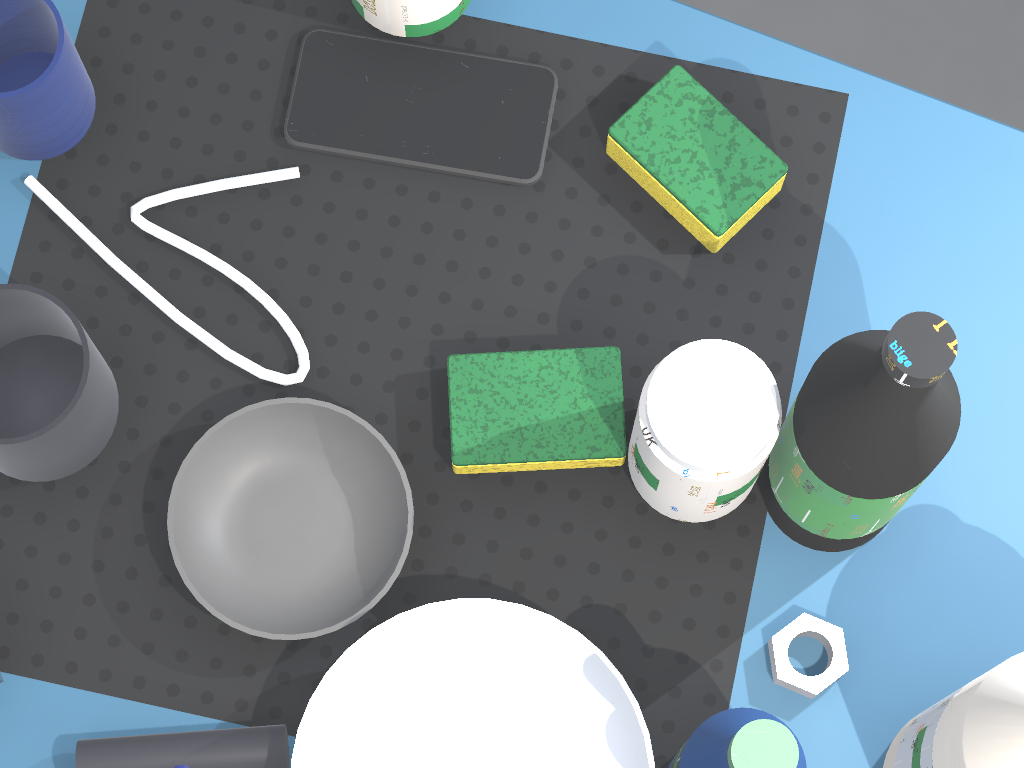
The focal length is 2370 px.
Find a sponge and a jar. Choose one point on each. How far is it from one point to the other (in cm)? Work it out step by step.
Sponge: at (695, 158), depth ≈ 131.7 cm
Jar: at (703, 430), depth ≈ 117.7 cm
Gap across the image ≈ 14.8 cm
Depth gap = 131.7 - 117.7 = 14.0 cm
Distance = √(gap across the image² + depth gap²) = √(14.8² + 14.0²) = 20.4 cm
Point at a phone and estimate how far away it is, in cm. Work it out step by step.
Position in the image: (421, 107)
Opposite edges: (293, 85), (549, 128)
Size in pixels = √((549 - 293)² + (128 - 85)²) = 260 px
Real size ≈ 14.8 cm
Distance from the camera = focal length · real size / size in pixels = 2370 · 14.8 / 260 = 134.9 cm
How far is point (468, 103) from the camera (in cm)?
135.5
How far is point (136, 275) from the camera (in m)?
1.333
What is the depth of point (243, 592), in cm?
128.6
